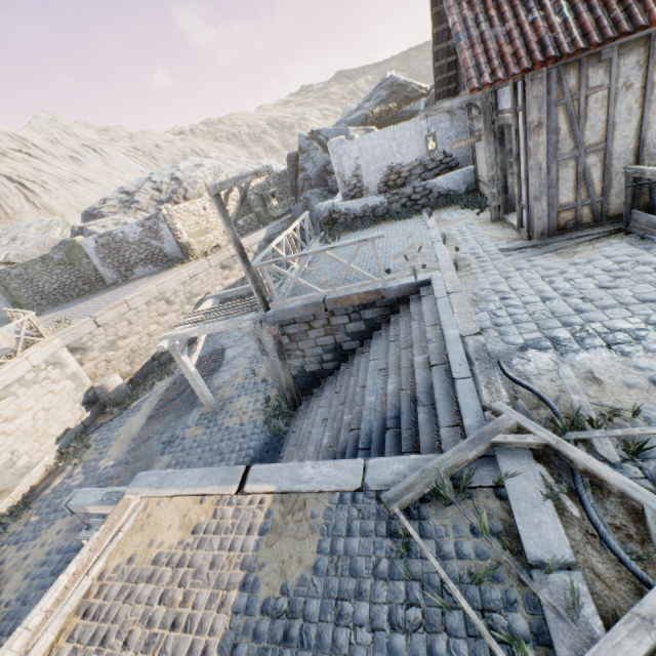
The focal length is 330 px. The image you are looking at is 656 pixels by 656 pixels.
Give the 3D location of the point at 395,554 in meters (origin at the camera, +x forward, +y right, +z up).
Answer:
(2.57, 0.53, -1.77)

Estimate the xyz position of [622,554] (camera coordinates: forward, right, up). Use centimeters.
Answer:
(209, 188, -144)

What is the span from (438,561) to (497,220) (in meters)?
8.33

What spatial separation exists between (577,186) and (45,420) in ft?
54.3

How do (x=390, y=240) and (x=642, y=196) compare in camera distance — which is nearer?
(x=642, y=196)

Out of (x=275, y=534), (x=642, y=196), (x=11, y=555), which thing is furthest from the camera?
(x=11, y=555)

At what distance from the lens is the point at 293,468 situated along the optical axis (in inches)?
141

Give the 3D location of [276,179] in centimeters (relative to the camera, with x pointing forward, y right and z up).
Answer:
(2502, -395, 1130)

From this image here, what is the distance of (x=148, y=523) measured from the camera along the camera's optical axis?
3.59 metres

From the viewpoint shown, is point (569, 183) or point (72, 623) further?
point (569, 183)

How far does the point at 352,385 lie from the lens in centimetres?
688

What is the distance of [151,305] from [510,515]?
53.2 ft

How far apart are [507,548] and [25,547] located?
11504mm

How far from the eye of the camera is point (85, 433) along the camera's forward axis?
40.1ft

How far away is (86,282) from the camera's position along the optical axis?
20.7m

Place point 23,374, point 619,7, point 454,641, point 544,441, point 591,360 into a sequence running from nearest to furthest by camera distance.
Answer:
point 454,641, point 544,441, point 591,360, point 619,7, point 23,374

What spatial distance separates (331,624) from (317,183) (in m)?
21.9

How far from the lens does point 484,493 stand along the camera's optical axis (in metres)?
2.76

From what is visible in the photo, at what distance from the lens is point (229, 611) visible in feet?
8.49

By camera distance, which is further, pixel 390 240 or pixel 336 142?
pixel 336 142

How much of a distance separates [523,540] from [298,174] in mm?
24197

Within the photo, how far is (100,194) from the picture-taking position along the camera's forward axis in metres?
53.2

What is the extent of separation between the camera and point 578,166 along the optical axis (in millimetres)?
5824
